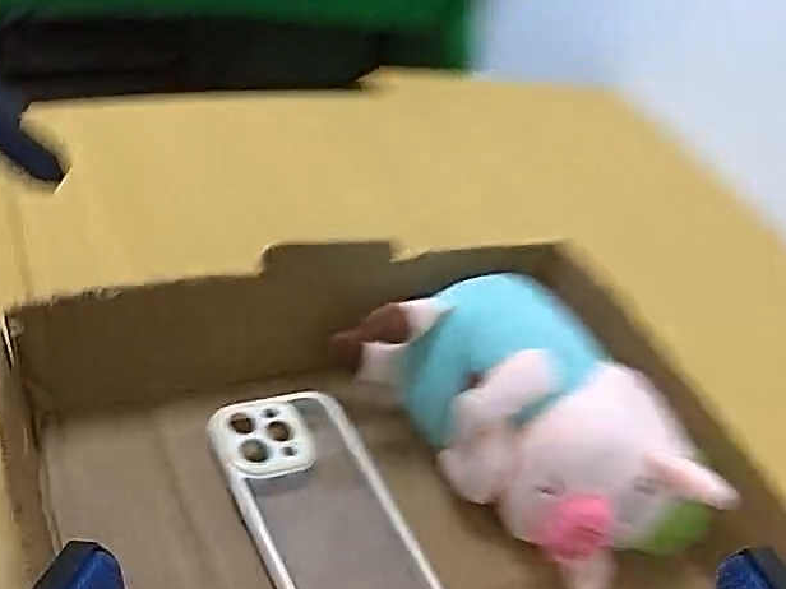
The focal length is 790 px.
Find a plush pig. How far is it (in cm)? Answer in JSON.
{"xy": [546, 430], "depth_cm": 37.0}
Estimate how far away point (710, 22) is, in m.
0.822
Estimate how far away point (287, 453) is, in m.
0.385
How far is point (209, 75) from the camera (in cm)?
111.2
